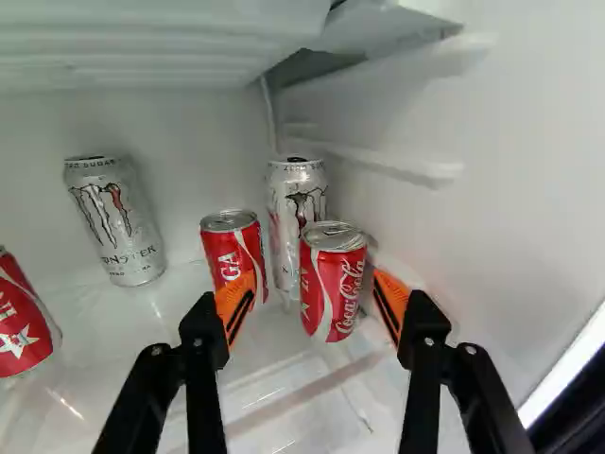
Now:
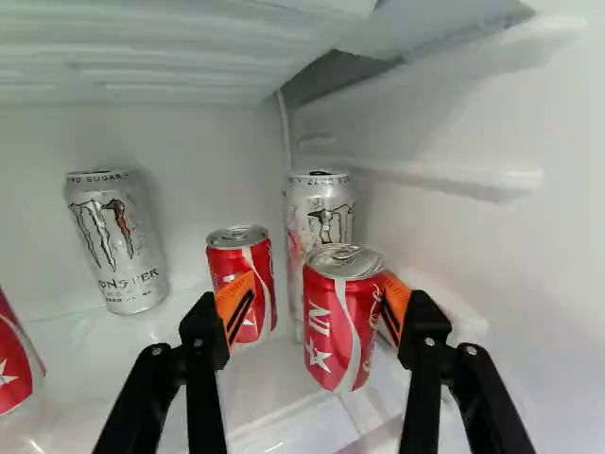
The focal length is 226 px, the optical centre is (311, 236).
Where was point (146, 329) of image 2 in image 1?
[148, 300]
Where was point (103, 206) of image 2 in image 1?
[101, 190]
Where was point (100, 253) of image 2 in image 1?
[101, 232]
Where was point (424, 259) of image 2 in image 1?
[382, 235]
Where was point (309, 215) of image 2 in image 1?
[286, 197]
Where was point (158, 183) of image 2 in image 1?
[149, 165]
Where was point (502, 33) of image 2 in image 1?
[438, 43]
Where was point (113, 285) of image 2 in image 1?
[116, 260]
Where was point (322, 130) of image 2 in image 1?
[302, 115]
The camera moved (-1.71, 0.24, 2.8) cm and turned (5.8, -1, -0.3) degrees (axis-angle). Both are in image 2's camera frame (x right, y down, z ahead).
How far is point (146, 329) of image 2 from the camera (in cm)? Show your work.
Match in image 1: (148, 300)
Lens distortion: small
With the camera's turn undone = (148, 300) rotated by (-5.8, 1, 0.3) degrees = (148, 324)
Disparity in y = 324 - 329 = -5 px, too small to triangulate
Estimated depth: about 29.4 cm
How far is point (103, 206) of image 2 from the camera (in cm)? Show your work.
Match in image 1: (101, 190)
Lens distortion: small
With the camera's turn undone = (101, 190) rotated by (-5.8, 1, 0.3) degrees = (112, 213)
Disparity in x = 112 - 103 = 9 px, too small to triangulate
Estimated depth: about 20.6 cm
